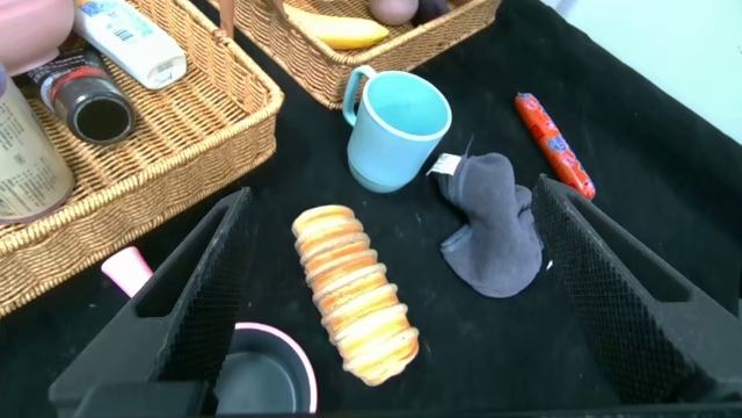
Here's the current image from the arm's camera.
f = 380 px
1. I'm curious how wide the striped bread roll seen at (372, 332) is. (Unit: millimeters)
Roughly 57mm.
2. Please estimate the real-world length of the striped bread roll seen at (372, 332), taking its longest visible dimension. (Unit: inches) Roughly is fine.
Roughly 6in.
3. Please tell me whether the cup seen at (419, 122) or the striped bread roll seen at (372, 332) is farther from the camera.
The cup.
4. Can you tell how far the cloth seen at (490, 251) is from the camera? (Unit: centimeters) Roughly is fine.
Roughly 34cm.
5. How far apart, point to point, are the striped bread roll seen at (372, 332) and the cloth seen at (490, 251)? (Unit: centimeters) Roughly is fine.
Roughly 14cm.
